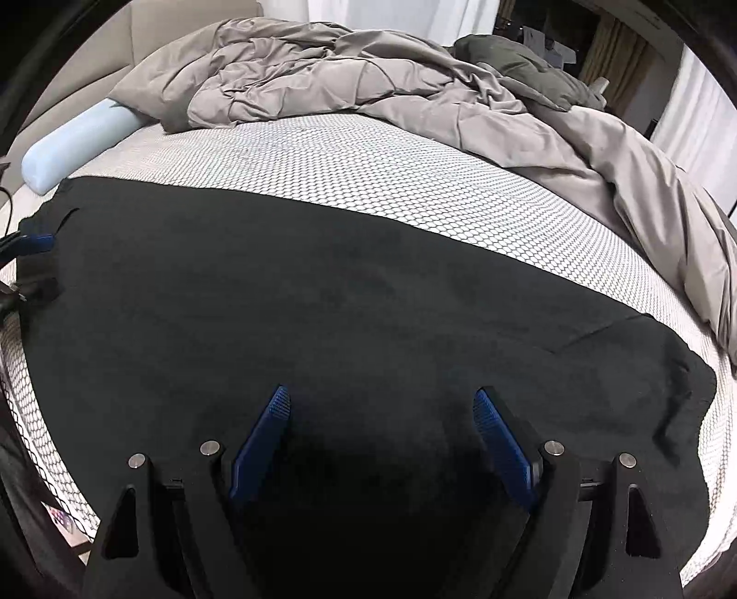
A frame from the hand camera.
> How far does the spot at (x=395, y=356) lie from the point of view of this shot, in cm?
14.2 cm
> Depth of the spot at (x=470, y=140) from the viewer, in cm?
41.2 cm
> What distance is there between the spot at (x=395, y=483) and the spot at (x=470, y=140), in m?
0.510 m
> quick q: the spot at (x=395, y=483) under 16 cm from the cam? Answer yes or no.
yes
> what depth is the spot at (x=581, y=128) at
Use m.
0.341 m
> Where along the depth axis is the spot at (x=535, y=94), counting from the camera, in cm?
37.1 cm
